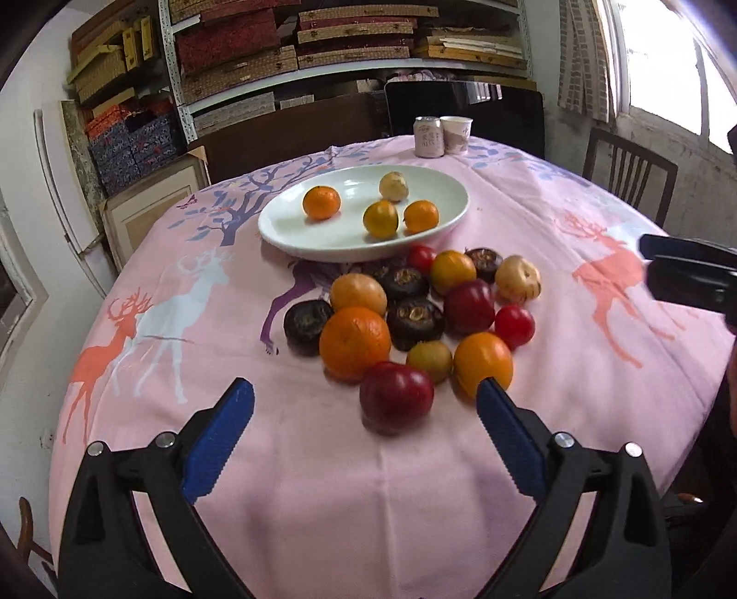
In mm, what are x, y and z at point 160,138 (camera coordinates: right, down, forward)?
(-1000, -805, 938)

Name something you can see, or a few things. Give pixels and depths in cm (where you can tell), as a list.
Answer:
- white plate [277, 228]
- bench [323, 461]: 14.1 cm

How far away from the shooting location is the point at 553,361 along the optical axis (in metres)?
0.161

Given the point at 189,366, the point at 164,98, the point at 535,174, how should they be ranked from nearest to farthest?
1. the point at 189,366
2. the point at 535,174
3. the point at 164,98

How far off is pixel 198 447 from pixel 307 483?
0.088 m

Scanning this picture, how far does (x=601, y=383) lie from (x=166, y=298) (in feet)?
1.381

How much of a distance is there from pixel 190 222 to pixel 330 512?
1.753ft

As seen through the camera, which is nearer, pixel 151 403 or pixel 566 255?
pixel 151 403

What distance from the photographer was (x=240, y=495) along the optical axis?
12.2 cm

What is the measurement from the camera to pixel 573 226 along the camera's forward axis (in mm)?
289

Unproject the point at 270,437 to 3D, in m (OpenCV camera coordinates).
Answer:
(-0.058, 0.083, 0.154)

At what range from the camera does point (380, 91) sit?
107.1 cm

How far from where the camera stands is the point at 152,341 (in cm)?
22.6

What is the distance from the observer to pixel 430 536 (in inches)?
3.67

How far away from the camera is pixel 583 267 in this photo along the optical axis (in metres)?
0.227

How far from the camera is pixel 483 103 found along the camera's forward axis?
3.514 feet

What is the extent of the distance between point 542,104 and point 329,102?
120.3cm

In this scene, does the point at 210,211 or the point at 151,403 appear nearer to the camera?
the point at 151,403
